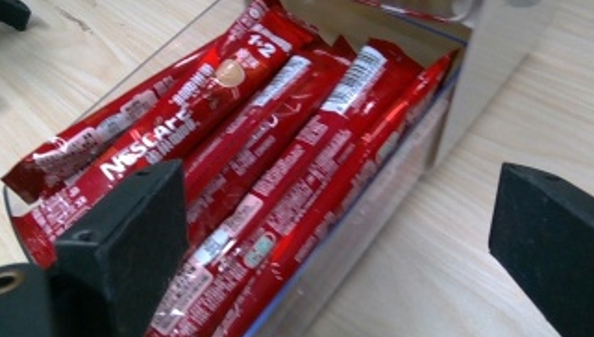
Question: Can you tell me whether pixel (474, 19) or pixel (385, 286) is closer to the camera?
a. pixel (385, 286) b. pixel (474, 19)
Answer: b

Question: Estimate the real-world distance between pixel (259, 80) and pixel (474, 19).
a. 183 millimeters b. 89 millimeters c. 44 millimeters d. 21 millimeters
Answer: b

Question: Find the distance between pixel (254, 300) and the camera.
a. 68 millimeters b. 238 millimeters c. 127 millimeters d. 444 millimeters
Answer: c

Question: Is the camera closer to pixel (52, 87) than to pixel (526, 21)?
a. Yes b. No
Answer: b

